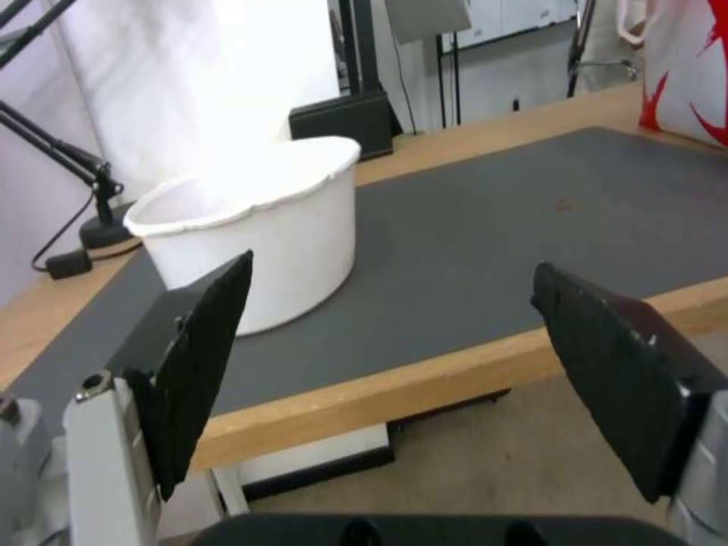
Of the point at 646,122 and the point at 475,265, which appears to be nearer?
the point at 475,265

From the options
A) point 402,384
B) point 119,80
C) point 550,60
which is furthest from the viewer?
point 550,60

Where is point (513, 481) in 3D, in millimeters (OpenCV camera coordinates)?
(435, 453, 1068)

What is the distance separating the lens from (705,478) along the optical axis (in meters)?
0.068

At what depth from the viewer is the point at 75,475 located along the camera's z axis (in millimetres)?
60

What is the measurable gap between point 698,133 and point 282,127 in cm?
72.5

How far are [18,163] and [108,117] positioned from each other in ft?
0.632

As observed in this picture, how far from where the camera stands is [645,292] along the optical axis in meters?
0.277

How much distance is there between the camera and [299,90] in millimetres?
814

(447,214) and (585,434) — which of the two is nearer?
(447,214)

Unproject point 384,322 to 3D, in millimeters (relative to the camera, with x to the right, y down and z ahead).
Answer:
(17, 31, 313)

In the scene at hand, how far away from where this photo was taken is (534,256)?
1.137 feet

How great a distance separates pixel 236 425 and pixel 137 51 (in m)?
0.764

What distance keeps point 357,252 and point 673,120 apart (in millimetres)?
469

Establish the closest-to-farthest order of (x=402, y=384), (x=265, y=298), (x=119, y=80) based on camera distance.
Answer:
(x=402, y=384) < (x=265, y=298) < (x=119, y=80)

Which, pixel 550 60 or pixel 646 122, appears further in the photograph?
pixel 550 60

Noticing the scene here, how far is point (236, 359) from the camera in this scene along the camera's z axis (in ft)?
1.024

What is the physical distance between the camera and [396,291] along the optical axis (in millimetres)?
347

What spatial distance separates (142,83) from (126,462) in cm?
90.2

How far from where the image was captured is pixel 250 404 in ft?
0.891

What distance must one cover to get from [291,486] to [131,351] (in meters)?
1.228

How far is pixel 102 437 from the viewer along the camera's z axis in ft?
0.212

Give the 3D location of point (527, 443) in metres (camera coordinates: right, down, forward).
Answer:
(0.513, 0.397, 1.148)
